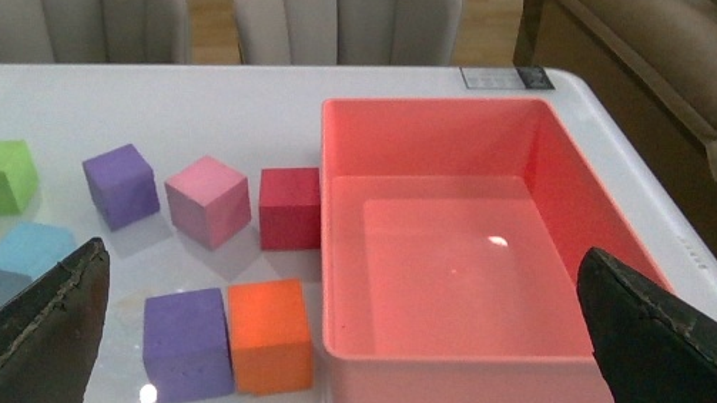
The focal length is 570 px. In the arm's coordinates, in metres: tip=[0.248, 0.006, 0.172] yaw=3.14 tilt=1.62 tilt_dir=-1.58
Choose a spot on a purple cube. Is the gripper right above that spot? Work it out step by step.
Purple cube: pixel (186, 345)
Spot straight below the gripper: below the picture
Error right in the picture ≈ -0.097 m
Error up in the picture ≈ 0.222 m
Picture right, in the arm's axes = (cos(yaw), sin(yaw)) = (cos(3.14), sin(3.14)) = (-1.000, 0.002)
Picture up, in the arm's axes = (-sin(yaw), cos(yaw)) = (-0.002, -1.000)
Move = error right × picture right + error up × picture up = -0.097 × (-1.000, 0.002) + 0.222 × (-0.002, -1.000) = (0.097, -0.222) m
Goal = tip + move = (0.248, 0.006) + (0.097, -0.222) = (0.345, -0.216) m
Distance to move = √(0.097² + (-0.222)²) = 0.242 m
Lined up (within 0.02 m)? 0.242 ≥ 0.02, so no
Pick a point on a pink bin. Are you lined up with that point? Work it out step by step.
Pink bin: pixel (468, 402)
Spot straight below the gripper: below the picture
Error right in the picture ≈ 0.102 m
Error up in the picture ≈ 0.181 m
Picture right, in the arm's axes = (cos(yaw), sin(yaw)) = (cos(3.14), sin(3.14)) = (-1.000, 0.002)
Picture up, in the arm's axes = (-sin(yaw), cos(yaw)) = (-0.002, -1.000)
Move = error right × picture right + error up × picture up = 0.102 × (-1.000, 0.002) + 0.181 × (-0.002, -1.000) = (-0.102, -0.181) m
Goal = tip + move = (0.248, 0.006) + (-0.102, -0.181) = (0.146, -0.175) m
Distance to move = √((-0.102)² + (-0.181)²) = 0.208 m
Lined up (within 0.02 m)? 0.208 ≥ 0.02, so no
